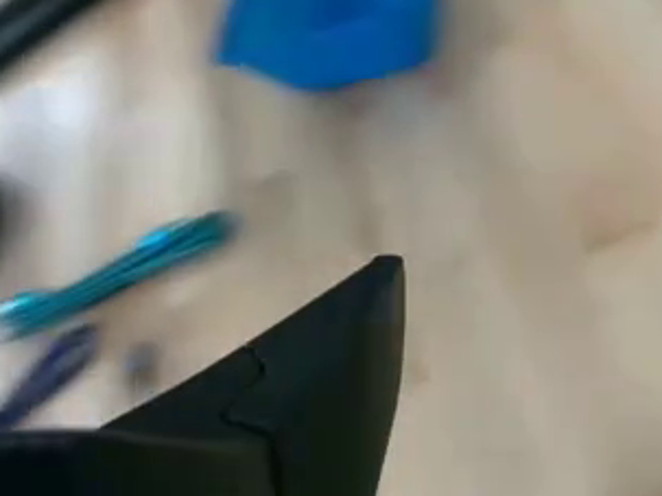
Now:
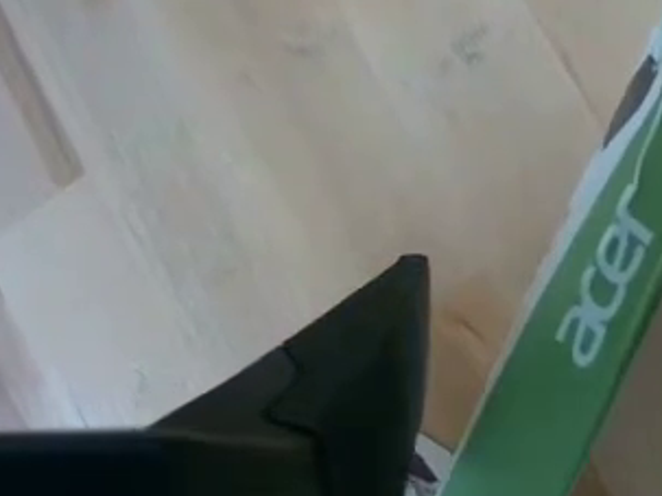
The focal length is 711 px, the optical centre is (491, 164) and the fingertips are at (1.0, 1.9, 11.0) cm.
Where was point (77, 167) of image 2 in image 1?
[425, 375]
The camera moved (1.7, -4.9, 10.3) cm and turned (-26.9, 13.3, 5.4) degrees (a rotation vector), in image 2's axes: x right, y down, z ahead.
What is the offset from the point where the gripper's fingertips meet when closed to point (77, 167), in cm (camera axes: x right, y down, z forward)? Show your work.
Same point in image 1: (425, 375)
Lens distortion: small
With the camera's turn undone = (425, 375) rotated by (26.9, -13.3, -5.4) degrees = (258, 48)
Shift in x = 258 - 77 = 181 px
Pixels from centre = 258 - 491 = -233 px
Depth = (focal length * move right - pixels from centre * move ahead) / shift = (711 * 1.7 - (-233) * 10.3) / 181 = (1208.7 - (-2399.9)) / 181 = 3608.6 / 181 = 19.9 cm
Right of the camera = (x - centre x) * depth / focal length = (77 - 491) * 19.9 / 711 = -11.6 cm
Down from the camera = (y - centre y) * depth / focal length = (167 - 164) * 19.9 / 711 = 0.1 cm
From the fingertips = (right, down, depth) - fingertips = (-11.6, 0.1, 19.9) - (1.0, 1.9, 11.0) = (-12.6, -1.8, 8.9) cm
Between the fingers? no
